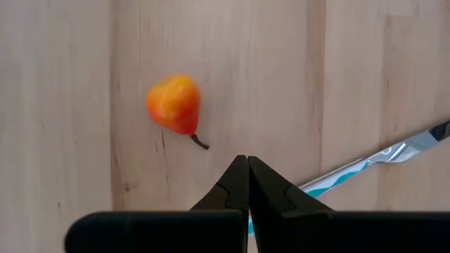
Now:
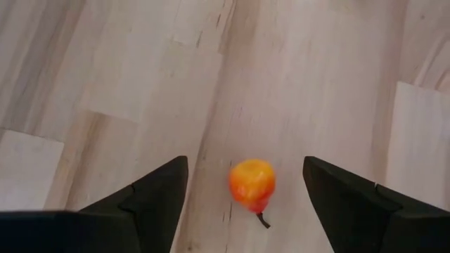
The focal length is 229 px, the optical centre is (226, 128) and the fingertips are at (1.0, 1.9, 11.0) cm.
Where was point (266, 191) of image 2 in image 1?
[190, 106]
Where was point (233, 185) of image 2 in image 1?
[150, 108]
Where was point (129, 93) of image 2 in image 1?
out of view
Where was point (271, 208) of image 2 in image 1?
[208, 128]
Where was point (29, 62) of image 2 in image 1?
out of view
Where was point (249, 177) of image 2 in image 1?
[164, 93]
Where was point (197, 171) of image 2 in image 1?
[114, 105]
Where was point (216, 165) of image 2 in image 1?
[134, 93]
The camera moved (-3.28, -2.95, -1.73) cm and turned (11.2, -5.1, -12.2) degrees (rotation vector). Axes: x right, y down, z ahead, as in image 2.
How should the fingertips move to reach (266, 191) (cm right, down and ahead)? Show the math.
Same point in image 1: (190, 106)
Lens distortion: small
With the camera's turn undone = (190, 106) rotated by (-11.2, 5.1, 12.2) degrees = (211, 146)
Disparity in x = 211 - 266 = -55 px
Pixels from centre = 211 - 226 = -15 px
Depth = (focal length × move right - pixels from centre × move ahead) / disparity = (229 × (-3.28) - (-15) × (-1.73)) / (-55) = (-751.12 - 25.95) / (-55) = -777.07 / (-55) = 14.1 cm
Right of the camera = (x - centre x) × depth / focal length = (266 - 226) × 14.1 / 229 = 2.5 cm
Down from the camera = (y - centre y) × depth / focal length = (191 - 128) × 14.1 / 229 = 3.9 cm
Offset = (right, down, depth) - fingertips = (2.5, 3.9, 14.1) - (1.0, 1.9, 11.0) = (1.5, 2.0, 3.1) cm
Between the fingers? no
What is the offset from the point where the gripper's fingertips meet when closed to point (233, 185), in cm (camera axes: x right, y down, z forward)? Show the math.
Same point in image 1: (150, 108)
Lens distortion: small
With the camera's turn undone = (150, 108) rotated by (-11.2, 5.1, 12.2) degrees = (173, 139)
Disparity in x = 173 - 233 = -60 px
Pixels from centre = 173 - 226 = -53 px
Depth = (focal length × move right - pixels from centre × move ahead) / disparity = (229 × (-3.28) - (-53) × (-1.73)) / (-60) = (-751.12 - 91.69) / (-60) = -842.81 / (-60) = 14.0 cm
Right of the camera = (x - centre x) × depth / focal length = (233 - 226) × 14.0 / 229 = 0.4 cm
Down from the camera = (y - centre y) × depth / focal length = (185 - 128) × 14.0 / 229 = 3.5 cm
Offset = (right, down, depth) - fingertips = (0.4, 3.5, 14.0) - (1.0, 1.9, 11.0) = (-0.6, 1.6, 3.0) cm
Between the fingers? no
